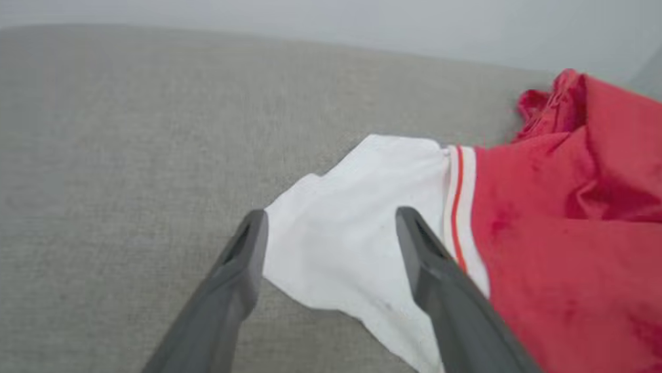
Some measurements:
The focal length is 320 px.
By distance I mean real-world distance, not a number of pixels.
Measured point to point, the point at [340, 324] and the point at [573, 129] are 9 inches apart.
In the real scene, the point at [19, 115] and the point at [149, 286] are separated by 7 inches, point to point.
In camera coordinates, the point at [28, 120] has a depth of 9 inches.
